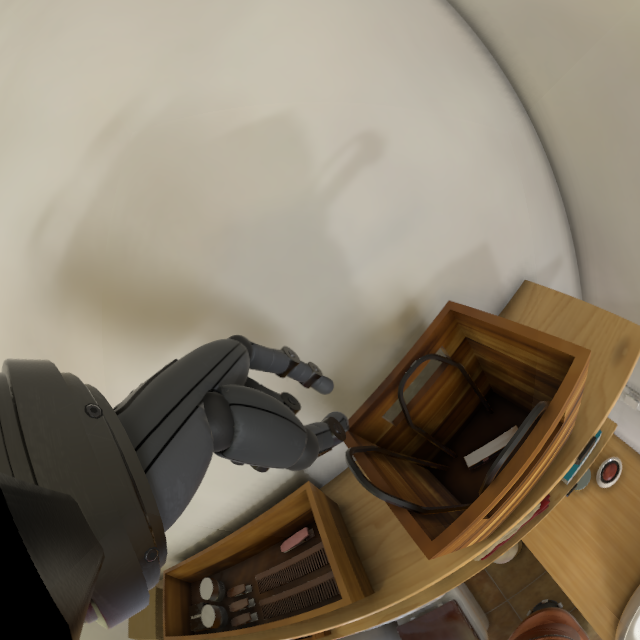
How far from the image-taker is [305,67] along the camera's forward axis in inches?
6.75

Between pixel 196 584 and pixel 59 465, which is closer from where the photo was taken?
pixel 59 465

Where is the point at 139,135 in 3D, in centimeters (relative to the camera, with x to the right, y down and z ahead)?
(-14.8, -15.2, 15.9)

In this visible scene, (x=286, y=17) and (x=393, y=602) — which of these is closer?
(x=286, y=17)

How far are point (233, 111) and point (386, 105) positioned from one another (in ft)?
0.455

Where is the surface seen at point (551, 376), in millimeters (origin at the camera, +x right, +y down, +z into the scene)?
(162, 40, 144)

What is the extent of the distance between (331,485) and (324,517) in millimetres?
91

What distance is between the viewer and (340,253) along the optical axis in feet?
0.794

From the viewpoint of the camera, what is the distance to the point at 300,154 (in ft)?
0.663

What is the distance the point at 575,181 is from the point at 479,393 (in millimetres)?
354

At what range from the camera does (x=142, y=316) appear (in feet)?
0.698

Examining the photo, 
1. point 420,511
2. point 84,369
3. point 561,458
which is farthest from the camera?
point 84,369

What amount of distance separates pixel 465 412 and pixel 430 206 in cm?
21.5

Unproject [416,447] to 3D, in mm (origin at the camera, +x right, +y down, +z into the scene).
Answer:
(95, 125, 241)

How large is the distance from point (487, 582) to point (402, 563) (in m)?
1.632

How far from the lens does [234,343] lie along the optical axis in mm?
109

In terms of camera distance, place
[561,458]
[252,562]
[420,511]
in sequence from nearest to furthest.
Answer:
1. [420,511]
2. [561,458]
3. [252,562]

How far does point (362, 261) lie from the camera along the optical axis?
0.820 feet

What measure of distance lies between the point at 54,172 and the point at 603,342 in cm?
56.6

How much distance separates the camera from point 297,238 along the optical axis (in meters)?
0.227

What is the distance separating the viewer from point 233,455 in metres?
0.074

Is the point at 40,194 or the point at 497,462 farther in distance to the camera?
the point at 40,194

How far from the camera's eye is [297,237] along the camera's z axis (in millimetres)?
227
